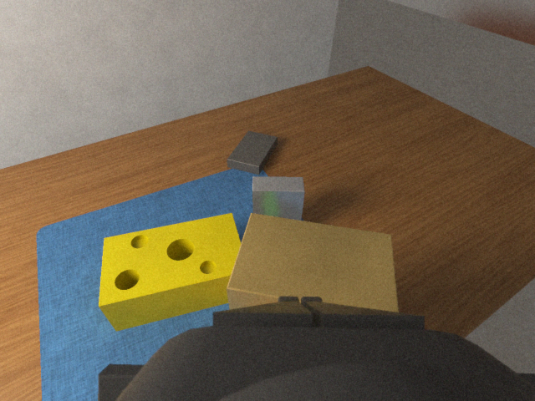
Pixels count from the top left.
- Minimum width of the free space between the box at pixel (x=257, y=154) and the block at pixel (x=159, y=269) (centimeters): 13.8
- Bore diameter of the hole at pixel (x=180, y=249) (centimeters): 2.9
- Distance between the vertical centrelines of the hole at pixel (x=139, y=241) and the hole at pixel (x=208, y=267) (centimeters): 8.6
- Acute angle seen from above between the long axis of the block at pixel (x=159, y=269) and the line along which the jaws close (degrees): 18
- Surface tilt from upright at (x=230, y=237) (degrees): 90
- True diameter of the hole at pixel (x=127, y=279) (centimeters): 2.4
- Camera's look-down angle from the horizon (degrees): 44
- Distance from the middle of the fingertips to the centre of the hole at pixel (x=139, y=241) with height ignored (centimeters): 22.0
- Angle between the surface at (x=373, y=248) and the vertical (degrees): 90
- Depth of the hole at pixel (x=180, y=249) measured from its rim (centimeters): 2.6
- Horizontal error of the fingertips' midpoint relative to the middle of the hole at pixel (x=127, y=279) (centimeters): 18.7
